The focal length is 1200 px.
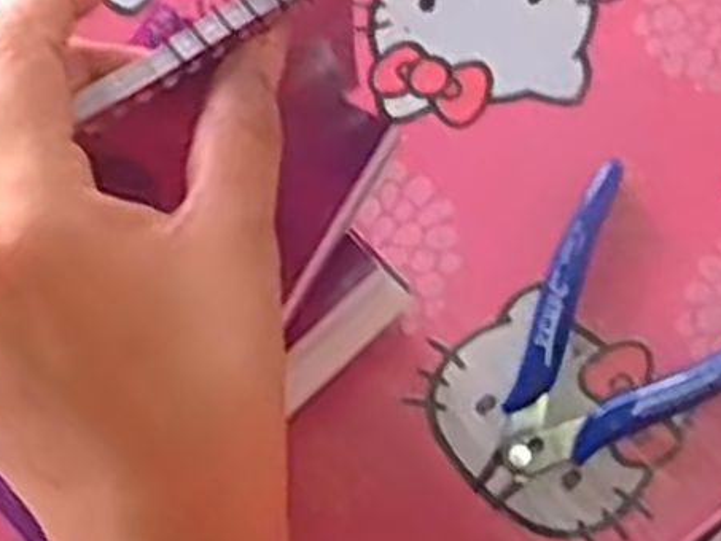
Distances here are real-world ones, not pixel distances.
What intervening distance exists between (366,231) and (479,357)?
0.061 meters

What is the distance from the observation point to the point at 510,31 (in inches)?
17.52

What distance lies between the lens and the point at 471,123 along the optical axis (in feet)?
1.438

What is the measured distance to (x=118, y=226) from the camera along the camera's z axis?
8.99 inches

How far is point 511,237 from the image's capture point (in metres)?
0.427

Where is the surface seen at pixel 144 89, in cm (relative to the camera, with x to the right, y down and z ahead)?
(-4.8, -4.0, 26.8)

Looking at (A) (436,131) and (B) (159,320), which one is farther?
(A) (436,131)

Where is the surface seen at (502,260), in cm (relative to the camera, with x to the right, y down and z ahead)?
(5.0, -0.4, 42.5)

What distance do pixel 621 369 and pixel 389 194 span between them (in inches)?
4.07

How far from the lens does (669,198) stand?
42.6 cm

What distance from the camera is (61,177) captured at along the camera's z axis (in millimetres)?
224

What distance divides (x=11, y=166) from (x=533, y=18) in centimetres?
27.0

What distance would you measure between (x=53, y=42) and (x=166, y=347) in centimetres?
6.4

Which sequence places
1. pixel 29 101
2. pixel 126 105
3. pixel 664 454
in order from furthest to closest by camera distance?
pixel 664 454, pixel 126 105, pixel 29 101

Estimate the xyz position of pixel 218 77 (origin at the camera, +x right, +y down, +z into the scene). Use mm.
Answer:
(-31, -43, 269)

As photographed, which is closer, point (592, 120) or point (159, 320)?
point (159, 320)

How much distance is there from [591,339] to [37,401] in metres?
0.237

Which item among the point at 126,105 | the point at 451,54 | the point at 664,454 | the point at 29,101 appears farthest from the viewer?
the point at 451,54

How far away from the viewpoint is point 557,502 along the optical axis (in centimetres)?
40.4

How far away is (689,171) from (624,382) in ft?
0.268

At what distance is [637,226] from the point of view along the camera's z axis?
0.423 meters

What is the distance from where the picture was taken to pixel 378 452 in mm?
413

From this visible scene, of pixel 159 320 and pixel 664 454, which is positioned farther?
pixel 664 454
